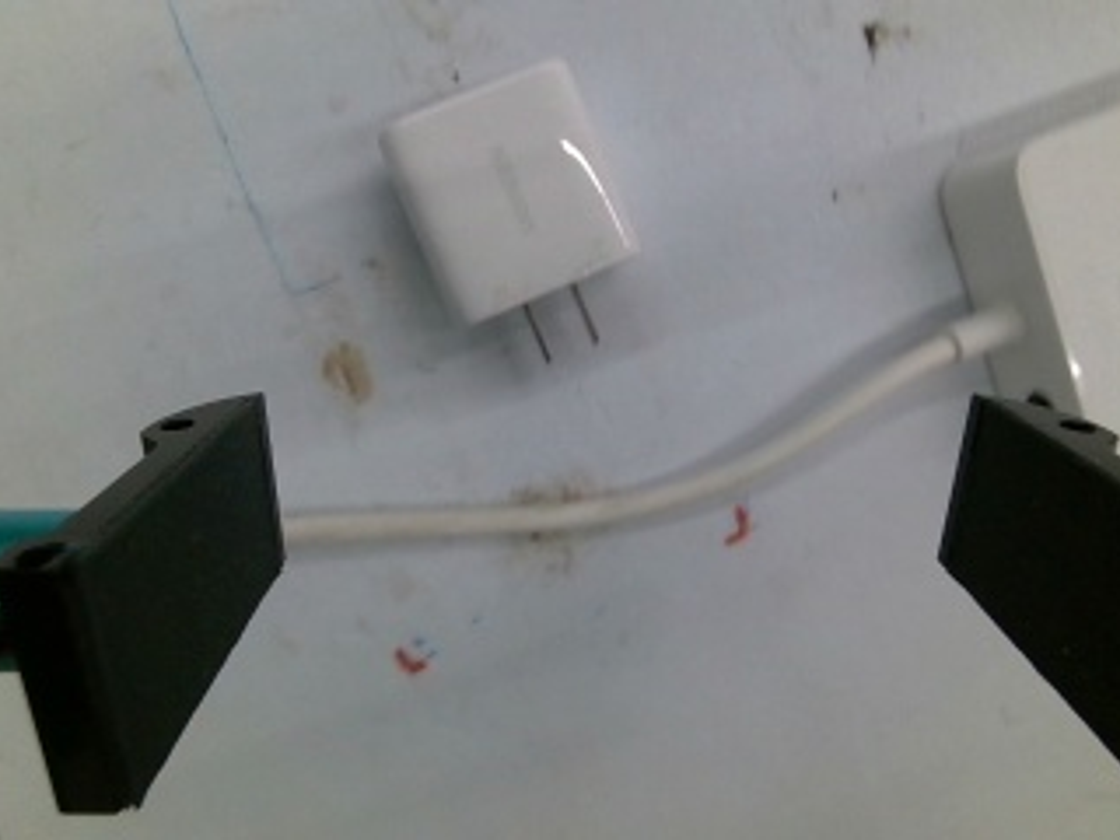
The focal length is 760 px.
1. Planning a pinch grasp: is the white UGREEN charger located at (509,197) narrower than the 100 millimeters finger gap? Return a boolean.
True
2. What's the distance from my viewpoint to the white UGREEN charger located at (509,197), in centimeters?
Somewhere near 17.1 centimeters.
